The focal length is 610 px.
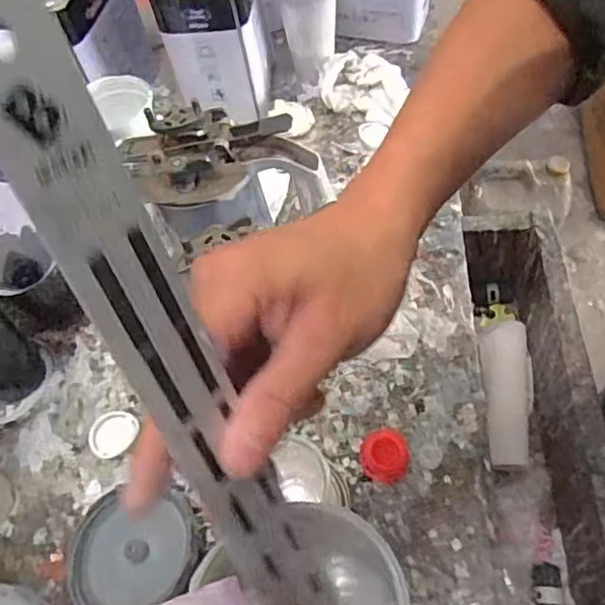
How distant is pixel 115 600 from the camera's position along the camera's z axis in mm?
481

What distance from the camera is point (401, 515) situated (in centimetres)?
51.5

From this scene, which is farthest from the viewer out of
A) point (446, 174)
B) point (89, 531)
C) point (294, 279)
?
point (89, 531)

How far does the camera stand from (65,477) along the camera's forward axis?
1.873 ft

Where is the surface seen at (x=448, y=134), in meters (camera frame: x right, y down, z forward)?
(0.067, -0.077, 0.270)

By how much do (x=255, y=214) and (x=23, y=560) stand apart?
1.275ft

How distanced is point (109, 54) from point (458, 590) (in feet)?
2.229

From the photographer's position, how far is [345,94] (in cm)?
77.5

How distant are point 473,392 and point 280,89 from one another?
505 mm

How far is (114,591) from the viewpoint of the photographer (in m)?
0.485

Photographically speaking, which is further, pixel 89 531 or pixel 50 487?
pixel 50 487

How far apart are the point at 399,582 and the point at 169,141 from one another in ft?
1.354

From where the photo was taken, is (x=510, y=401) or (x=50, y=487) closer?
(x=50, y=487)

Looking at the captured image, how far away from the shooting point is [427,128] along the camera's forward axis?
0.273 metres

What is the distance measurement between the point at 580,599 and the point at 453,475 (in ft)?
0.809

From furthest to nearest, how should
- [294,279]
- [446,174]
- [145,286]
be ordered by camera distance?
[446,174] > [294,279] > [145,286]

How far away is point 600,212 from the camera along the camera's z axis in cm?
169.0

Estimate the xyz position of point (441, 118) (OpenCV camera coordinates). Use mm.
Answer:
(64, -85, 273)

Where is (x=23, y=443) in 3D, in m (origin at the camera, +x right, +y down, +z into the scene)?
(-0.260, 0.131, 0.596)

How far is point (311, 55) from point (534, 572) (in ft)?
2.232

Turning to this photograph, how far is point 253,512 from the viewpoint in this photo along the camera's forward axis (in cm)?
24.0

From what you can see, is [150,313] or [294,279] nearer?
[150,313]

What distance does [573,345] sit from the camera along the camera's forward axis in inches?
25.34
